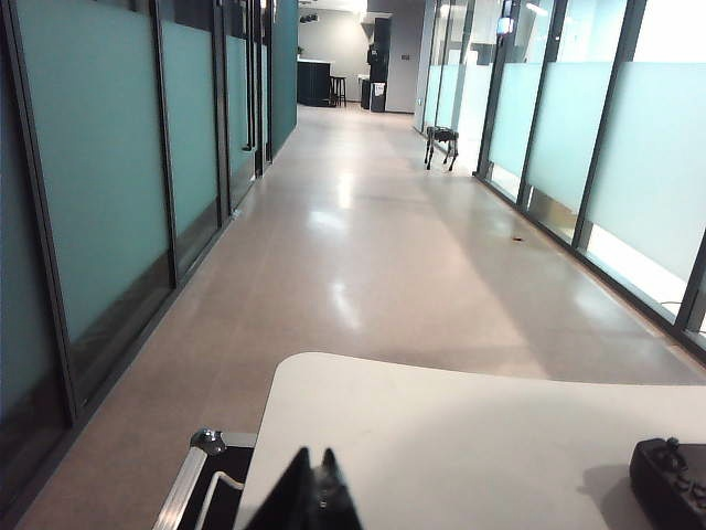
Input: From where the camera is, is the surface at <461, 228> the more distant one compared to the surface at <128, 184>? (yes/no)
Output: Yes
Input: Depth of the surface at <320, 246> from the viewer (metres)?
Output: Approx. 3.08 metres
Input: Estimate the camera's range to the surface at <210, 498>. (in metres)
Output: Approx. 0.44 metres
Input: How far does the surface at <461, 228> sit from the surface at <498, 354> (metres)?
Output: Approx. 1.71 metres
